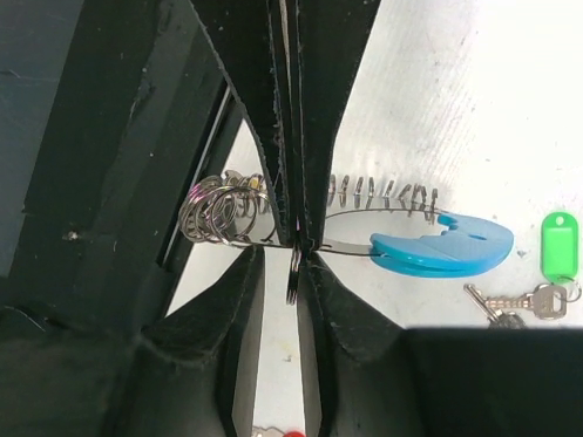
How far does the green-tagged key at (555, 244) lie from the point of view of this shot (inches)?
12.2 in or so.

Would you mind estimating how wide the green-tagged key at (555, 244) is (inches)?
Just about 0.9 in.

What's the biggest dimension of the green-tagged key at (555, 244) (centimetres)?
My estimate is 4.9 cm.

